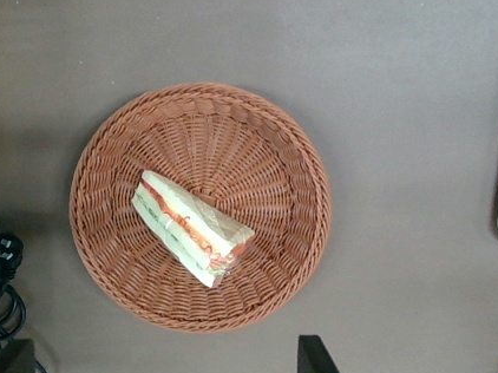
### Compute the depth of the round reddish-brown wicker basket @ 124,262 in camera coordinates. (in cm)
56.0 centimetres

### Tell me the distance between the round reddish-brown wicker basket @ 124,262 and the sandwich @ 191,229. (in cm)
13.4 centimetres

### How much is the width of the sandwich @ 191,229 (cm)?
6.4 centimetres

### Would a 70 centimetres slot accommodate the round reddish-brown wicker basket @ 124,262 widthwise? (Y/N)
Y

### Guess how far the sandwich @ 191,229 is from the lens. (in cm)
47.7 centimetres

